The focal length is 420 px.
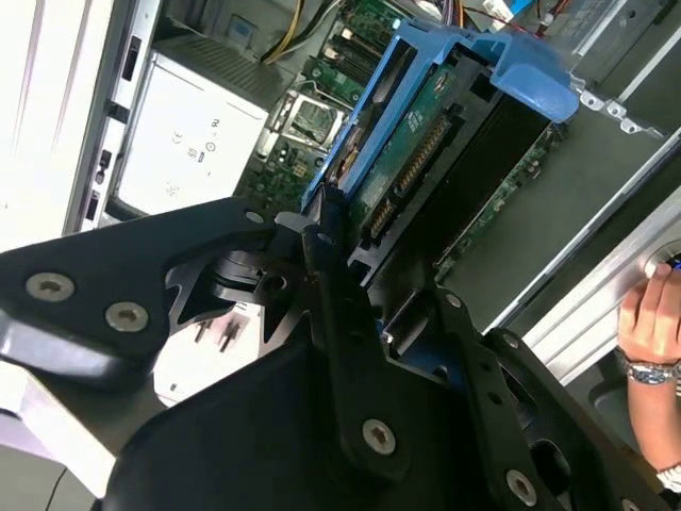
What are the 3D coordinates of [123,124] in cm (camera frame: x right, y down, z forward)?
(-14.1, -8.5, 27.5)

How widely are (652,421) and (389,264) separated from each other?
28.23 inches

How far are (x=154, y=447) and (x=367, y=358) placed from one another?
38 millimetres

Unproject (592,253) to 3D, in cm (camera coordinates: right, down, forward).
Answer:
(18.5, 0.0, 30.5)

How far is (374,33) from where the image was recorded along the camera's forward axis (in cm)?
37.5

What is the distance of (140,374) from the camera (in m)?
0.065

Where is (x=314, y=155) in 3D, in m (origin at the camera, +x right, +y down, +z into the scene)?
(-0.025, -0.100, 0.435)

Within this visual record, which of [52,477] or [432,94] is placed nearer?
[432,94]

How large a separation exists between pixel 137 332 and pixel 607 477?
8.9 centimetres

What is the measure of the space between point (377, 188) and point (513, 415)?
7.8cm

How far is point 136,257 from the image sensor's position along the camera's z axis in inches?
3.14

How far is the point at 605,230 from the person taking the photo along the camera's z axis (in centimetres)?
29.5

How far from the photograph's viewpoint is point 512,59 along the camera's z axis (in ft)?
0.327

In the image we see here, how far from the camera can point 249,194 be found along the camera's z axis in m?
0.461

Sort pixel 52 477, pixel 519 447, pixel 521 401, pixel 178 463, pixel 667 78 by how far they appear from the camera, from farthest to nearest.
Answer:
1. pixel 52 477
2. pixel 667 78
3. pixel 521 401
4. pixel 519 447
5. pixel 178 463

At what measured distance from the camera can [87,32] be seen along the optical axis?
1.309 ft

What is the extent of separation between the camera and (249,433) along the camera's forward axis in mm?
63

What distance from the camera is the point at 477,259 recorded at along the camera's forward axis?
1.494ft

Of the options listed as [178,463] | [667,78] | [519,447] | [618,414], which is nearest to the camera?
[178,463]

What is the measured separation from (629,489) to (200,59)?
31.4cm

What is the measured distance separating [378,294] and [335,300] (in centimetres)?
4.8

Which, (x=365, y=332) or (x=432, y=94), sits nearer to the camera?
(x=365, y=332)

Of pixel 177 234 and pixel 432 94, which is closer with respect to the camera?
pixel 177 234
